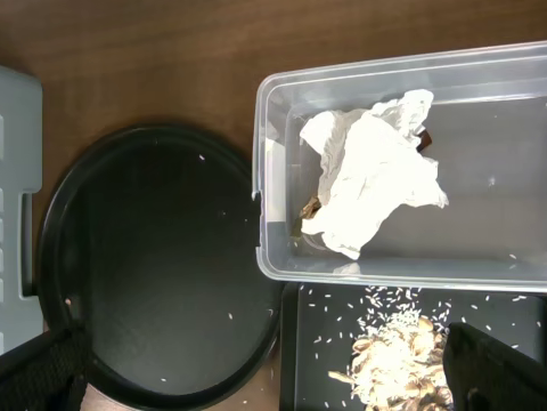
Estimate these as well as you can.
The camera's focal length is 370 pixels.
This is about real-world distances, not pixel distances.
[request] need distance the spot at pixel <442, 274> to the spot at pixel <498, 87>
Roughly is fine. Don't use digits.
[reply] seven inches
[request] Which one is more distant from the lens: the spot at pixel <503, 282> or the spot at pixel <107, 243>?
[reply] the spot at pixel <107, 243>
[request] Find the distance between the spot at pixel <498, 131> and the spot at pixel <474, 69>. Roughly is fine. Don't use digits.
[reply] four inches
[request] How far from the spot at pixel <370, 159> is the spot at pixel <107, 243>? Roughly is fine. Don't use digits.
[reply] fourteen inches
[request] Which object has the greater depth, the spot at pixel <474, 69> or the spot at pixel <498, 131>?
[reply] the spot at pixel <498, 131>
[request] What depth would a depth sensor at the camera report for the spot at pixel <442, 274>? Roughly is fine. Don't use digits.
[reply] thirteen inches
